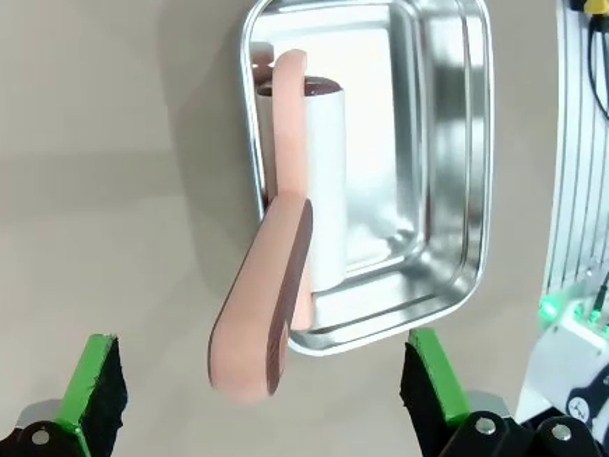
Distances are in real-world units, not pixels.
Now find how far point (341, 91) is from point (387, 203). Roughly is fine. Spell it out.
Ten centimetres.
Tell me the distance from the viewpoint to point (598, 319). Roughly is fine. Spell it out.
Sixty-one centimetres.
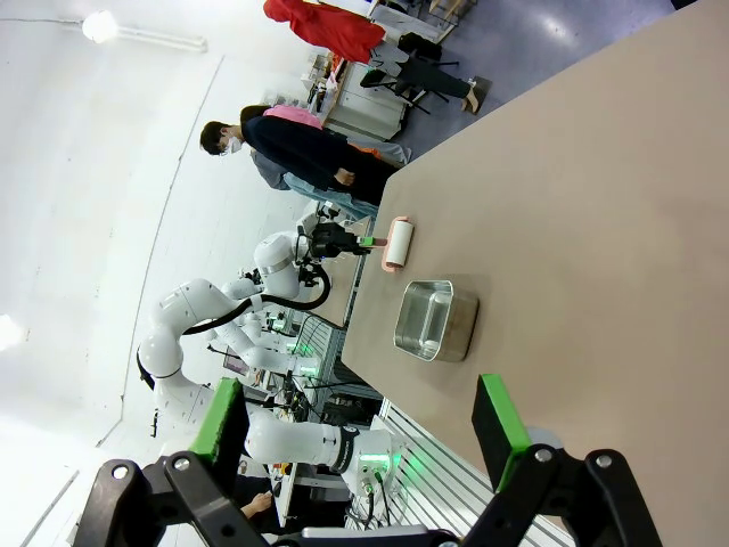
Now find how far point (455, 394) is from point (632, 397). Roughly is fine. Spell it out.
Thirty-two centimetres.
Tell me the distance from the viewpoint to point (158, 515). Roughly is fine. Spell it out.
Nine centimetres.
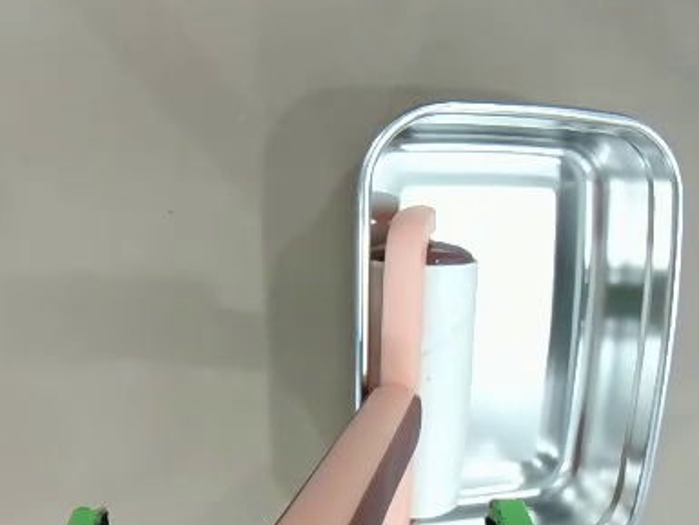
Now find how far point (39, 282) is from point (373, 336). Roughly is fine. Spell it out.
Fourteen centimetres.
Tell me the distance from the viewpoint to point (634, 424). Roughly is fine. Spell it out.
Twenty-five centimetres.
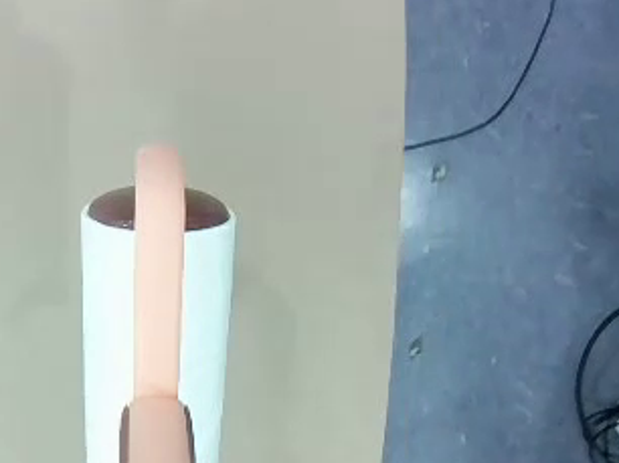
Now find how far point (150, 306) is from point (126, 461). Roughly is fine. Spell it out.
Four centimetres.
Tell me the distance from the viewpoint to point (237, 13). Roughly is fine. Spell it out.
Thirty centimetres.
